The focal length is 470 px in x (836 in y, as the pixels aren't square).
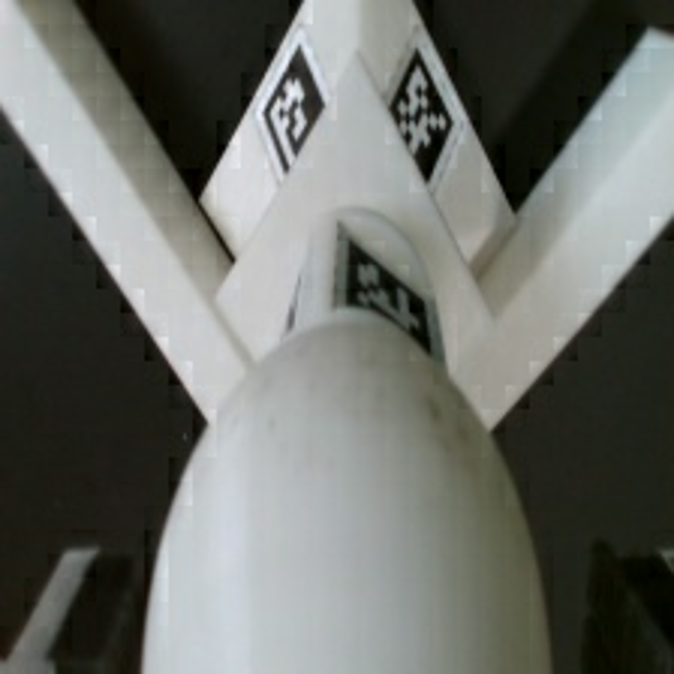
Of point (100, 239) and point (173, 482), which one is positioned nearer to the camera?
point (100, 239)

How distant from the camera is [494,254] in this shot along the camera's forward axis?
18.3cm

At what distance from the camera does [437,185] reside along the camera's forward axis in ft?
0.552

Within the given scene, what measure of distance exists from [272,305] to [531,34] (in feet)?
0.369

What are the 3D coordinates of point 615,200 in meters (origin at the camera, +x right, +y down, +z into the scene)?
(0.089, -0.024, 0.156)

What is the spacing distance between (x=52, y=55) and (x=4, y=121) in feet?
0.169

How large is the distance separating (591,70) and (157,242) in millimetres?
161

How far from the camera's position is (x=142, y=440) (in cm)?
22.3

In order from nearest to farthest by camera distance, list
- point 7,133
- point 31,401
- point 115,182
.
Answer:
point 115,182, point 7,133, point 31,401

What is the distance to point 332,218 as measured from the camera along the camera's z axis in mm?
119

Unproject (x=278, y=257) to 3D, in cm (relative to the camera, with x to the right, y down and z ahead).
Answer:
(-1.8, -1.2, 13.1)

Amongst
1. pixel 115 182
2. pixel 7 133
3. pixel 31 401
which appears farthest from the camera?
pixel 31 401

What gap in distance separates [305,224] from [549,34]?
10.6cm

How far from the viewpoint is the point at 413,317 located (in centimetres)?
9.8

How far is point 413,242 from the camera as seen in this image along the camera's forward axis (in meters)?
0.129

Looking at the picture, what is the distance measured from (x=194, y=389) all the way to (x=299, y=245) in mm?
72

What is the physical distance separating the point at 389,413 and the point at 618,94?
148 millimetres

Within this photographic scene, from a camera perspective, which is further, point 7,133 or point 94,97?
point 7,133

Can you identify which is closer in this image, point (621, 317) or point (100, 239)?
point (100, 239)

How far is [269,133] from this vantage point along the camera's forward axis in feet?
0.568

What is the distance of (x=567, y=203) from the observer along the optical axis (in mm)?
165

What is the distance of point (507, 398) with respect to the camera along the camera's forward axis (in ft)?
0.574

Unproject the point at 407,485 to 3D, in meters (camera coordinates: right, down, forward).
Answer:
(0.008, 0.011, 0.061)
